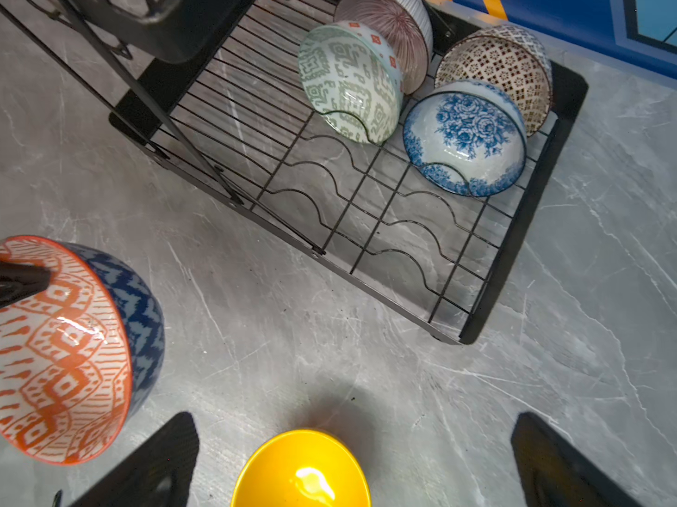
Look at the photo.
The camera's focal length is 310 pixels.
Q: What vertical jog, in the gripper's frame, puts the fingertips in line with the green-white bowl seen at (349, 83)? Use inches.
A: Up 3.4 inches.
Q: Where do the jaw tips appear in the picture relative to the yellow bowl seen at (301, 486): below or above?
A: Above.
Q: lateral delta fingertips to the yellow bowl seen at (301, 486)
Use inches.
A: Left 2.0 inches.
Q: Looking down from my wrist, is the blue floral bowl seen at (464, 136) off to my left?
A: No.
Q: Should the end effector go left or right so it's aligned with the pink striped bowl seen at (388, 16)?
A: Right.
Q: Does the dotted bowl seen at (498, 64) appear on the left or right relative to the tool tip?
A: Right.
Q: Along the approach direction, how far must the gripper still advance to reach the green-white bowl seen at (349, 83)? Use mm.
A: About 336 millimeters.
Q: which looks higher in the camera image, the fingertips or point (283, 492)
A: The fingertips.
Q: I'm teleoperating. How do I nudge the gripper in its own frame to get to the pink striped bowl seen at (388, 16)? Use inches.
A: Right 1.3 inches, then up 5.5 inches, then forward 11.7 inches.
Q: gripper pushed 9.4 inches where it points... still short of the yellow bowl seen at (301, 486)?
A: No.
